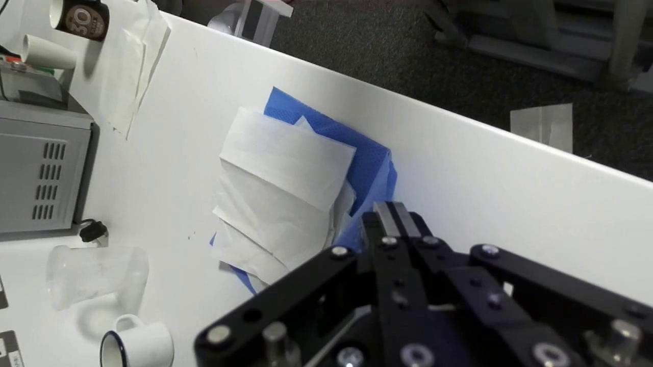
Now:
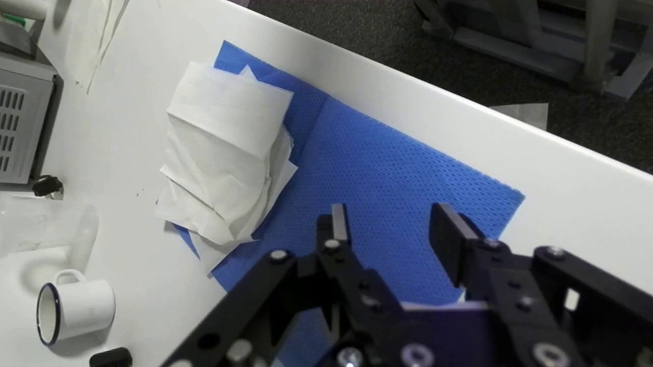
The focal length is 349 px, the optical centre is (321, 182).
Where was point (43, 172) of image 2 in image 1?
[84, 216]
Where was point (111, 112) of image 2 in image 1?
[153, 157]
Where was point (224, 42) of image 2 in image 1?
[274, 88]
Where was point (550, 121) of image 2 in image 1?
[575, 122]
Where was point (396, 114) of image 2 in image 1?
[462, 159]
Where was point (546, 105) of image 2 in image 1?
[569, 105]
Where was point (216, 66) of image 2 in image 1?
[267, 113]
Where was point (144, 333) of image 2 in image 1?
out of view
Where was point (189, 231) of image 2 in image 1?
[247, 274]
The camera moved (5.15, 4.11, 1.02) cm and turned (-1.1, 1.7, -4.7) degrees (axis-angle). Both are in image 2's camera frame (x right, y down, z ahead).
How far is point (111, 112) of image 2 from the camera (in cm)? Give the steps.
Same point in image 1: (153, 157)
Lens distortion: small
Corrected for the turn = (153, 157) rotated by (1.1, -1.7, 4.7) degrees = (143, 135)
Parallax in x = 143 − 111 = 32 px
Pixels from centre = 143 − 321 = -178 px
Depth = (focal length × move right − pixels from centre × move ahead) ÷ parallax = (349 × 5.15 − (-178) × 1.02) ÷ 32 = (1797.35 − (-181.56)) ÷ 32 = 1978.91 ÷ 32 = 61.8 cm
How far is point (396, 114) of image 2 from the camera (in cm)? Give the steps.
Same point in image 1: (462, 159)
Lens distortion: small
Corrected for the turn = (462, 159) rotated by (1.1, -1.7, 4.7) degrees = (452, 164)
Parallax in x = 452 − 396 = 56 px
Pixels from centre = 452 − 321 = 131 px
Depth = (focal length × move right − pixels from centre × move ahead) ÷ parallax = (349 × 5.15 − 131 × 1.02) ÷ 56 = (1797.35 − 133.62) ÷ 56 = 1663.73 ÷ 56 = 29.7 cm
